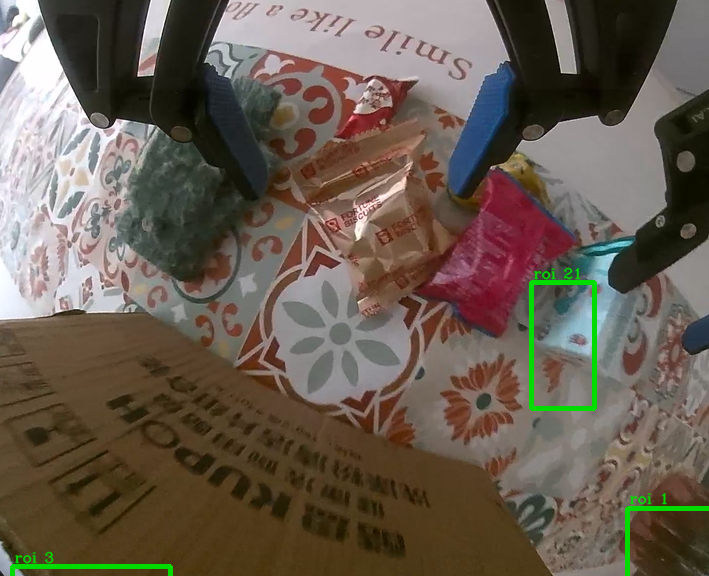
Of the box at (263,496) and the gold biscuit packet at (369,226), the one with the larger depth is the gold biscuit packet.
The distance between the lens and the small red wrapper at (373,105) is 5.8 inches.
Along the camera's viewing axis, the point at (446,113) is 6.5 inches out.
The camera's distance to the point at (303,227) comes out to 6.5 inches.
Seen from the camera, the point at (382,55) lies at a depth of 6.6 inches.
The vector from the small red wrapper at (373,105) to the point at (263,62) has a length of 3.9 inches.
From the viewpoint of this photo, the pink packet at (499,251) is 5.2 inches away.
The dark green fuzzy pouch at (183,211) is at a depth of 5.6 inches.
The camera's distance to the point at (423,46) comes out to 6.6 inches.
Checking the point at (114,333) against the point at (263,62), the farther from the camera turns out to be the point at (263,62).
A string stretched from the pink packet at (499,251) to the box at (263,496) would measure 5.3 inches.
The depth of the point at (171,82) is 2.0 inches.
